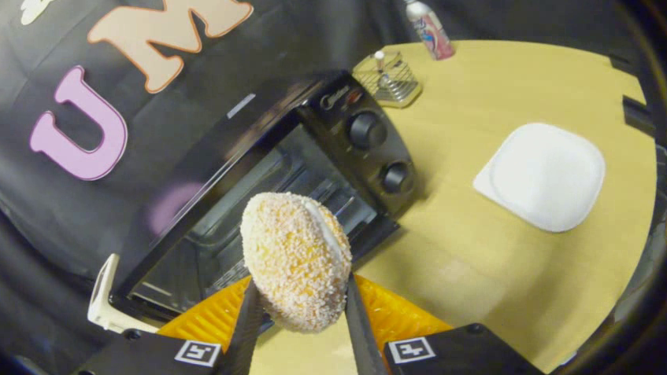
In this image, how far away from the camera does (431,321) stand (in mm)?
85

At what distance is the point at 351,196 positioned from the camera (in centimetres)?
26.8

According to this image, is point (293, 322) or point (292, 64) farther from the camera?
point (292, 64)

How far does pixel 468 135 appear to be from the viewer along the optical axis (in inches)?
12.82

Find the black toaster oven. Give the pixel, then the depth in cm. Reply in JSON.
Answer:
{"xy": [276, 145], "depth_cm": 17.9}

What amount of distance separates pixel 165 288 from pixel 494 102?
0.531 meters

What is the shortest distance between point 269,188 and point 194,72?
1.374 ft

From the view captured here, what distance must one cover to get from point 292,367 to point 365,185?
24.8 centimetres

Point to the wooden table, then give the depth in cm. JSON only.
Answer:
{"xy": [505, 262], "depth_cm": 19.6}

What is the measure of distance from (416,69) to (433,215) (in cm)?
44.3

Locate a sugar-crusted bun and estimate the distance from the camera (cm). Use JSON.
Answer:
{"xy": [294, 261], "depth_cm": 11.5}

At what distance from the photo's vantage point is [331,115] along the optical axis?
0.188 metres

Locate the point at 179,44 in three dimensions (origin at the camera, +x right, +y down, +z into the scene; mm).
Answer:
(-362, -397, 445)

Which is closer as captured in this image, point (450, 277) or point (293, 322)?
point (293, 322)

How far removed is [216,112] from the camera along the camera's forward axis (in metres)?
0.584

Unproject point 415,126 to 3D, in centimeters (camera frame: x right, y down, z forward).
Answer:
(13.8, -11.5, 40.4)

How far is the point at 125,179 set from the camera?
52.9cm

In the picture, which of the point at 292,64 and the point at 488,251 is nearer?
the point at 488,251

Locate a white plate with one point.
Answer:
(542, 176)

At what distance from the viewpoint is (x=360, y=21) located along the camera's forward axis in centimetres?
65.2

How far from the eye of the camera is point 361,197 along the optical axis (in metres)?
0.257
